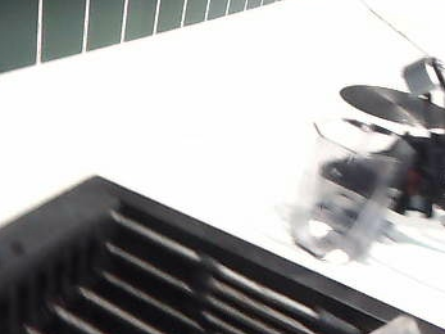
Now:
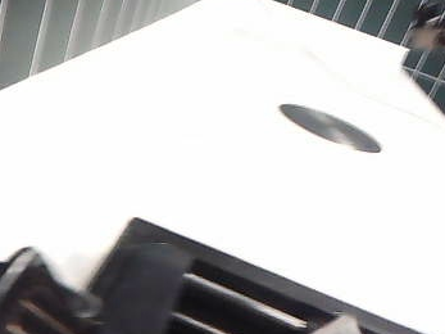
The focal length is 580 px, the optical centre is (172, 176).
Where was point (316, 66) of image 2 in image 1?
[435, 48]
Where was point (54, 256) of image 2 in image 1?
[5, 194]
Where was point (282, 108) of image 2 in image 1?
[343, 91]
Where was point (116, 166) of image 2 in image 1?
[111, 137]
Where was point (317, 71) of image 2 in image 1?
[432, 53]
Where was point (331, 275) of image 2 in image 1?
[265, 226]
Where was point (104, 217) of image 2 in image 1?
[70, 172]
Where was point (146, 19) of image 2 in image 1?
[205, 16]
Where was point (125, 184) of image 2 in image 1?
[109, 150]
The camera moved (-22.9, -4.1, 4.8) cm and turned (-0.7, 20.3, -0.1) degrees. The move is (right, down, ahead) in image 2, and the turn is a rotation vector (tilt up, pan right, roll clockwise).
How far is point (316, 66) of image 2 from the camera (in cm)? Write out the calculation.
In image 1: (435, 48)
Lens distortion: small
Corrected for the turn = (435, 48) rotated by (0.7, -20.3, 0.1) degrees = (214, 52)
Disparity in x = 214 − 316 = -102 px
Pixels from centre = 214 − 172 = 42 px
Depth = (focal length × move right − pixels from centre × move ahead) / disparity = (580 × (-22.9) − 42 × 4.8) / (-102) = (-13282 − 201.6) / (-102) = -13483.6 / (-102) = 132.2 cm
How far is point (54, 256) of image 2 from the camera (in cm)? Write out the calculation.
In image 1: (5, 194)
Lens distortion: small
Corrected for the turn = (5, 194) rotated by (0.7, -20.3, 0.1) degrees = (-255, 189)
Disparity in x = -255 − 54 = -309 px
Pixels from centre = -255 − 172 = -427 px
Depth = (focal length × move right − pixels from centre × move ahead) / disparity = (580 × (-22.9) − (-427) × 4.8) / (-309) = (-13282 − (-2049.6)) / (-309) = -11232.4 / (-309) = 36.4 cm
